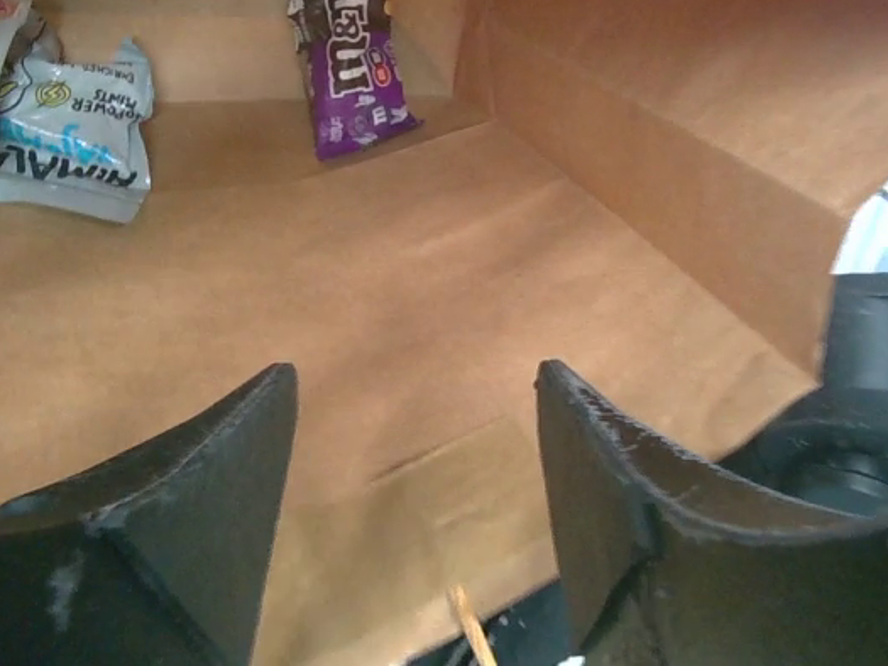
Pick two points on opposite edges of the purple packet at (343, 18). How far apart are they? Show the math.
Actual size ≈ 4.7 cm
Edge pixels: (294, 27), (387, 11)
Size in pixels = √((387 − 294)² + (27 − 11)²) = 94 px
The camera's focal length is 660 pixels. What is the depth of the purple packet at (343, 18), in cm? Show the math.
Depth = focal length × actual size ÷ size in pixels = 660 × 4.7 ÷ 94 = 33.0 cm
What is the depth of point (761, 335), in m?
0.193
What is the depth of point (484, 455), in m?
0.194
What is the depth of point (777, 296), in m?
0.182
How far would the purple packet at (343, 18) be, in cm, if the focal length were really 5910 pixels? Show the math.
Depth = focal length × actual size ÷ size in pixels = 5910 × 4.7 ÷ 94 = 295.5 cm
